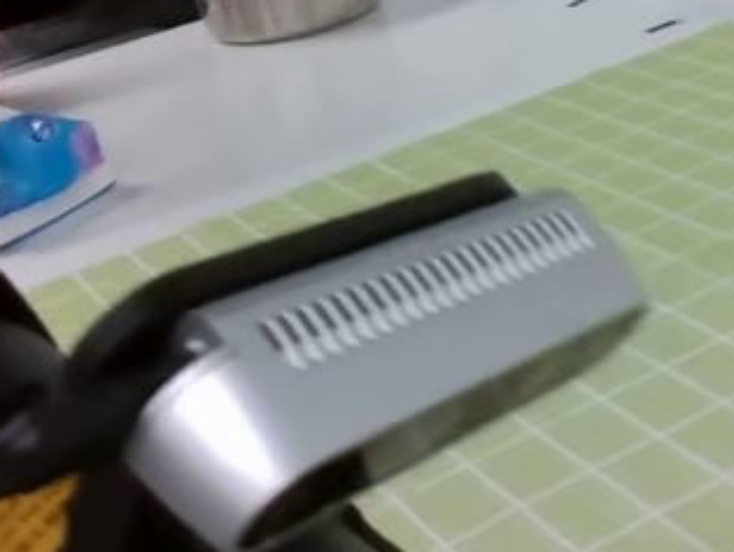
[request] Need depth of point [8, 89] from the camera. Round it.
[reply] Depth: 149 cm.
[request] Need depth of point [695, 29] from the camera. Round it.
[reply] Depth: 121 cm.
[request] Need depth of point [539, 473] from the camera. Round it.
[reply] Depth: 64 cm.
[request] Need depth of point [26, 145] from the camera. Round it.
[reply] Depth: 111 cm.
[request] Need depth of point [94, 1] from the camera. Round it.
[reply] Depth: 237 cm.
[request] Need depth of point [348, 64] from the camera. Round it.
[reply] Depth: 133 cm.
